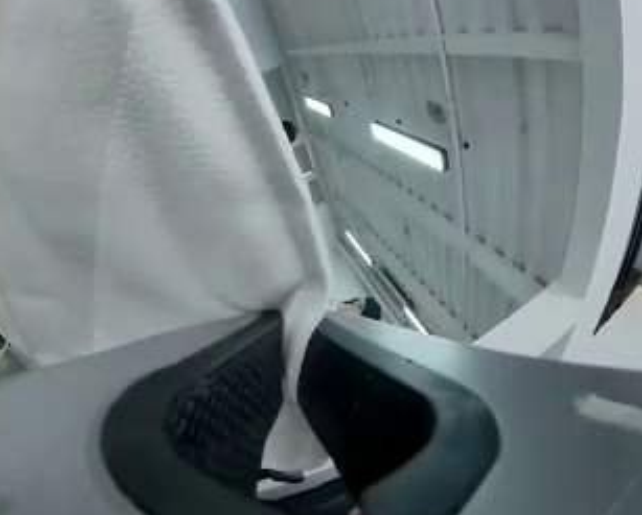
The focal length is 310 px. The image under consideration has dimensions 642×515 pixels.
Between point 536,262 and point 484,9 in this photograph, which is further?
point 536,262

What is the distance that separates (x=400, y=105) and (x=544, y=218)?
1696mm

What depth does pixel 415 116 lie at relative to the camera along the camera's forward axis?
8.849 ft

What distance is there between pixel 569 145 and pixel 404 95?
5.382ft

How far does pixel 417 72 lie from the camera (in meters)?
2.291

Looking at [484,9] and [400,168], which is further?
[400,168]

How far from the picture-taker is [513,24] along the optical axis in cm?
128.0

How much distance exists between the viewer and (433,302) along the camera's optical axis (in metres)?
4.395

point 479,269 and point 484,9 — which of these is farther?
point 479,269

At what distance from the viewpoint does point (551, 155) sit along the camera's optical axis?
1604 millimetres

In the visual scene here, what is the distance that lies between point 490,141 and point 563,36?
944 mm

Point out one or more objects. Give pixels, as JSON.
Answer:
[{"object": "cushion", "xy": [78, 51]}]

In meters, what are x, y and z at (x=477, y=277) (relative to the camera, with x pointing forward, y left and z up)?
(3.090, -1.535, -0.244)

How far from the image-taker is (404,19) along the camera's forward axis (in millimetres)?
2034

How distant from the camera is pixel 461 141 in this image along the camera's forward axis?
2284 millimetres

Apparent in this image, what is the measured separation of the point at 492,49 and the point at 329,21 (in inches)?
96.80

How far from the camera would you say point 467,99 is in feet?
6.473

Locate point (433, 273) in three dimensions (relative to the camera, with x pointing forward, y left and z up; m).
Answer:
(3.997, -1.402, -0.228)
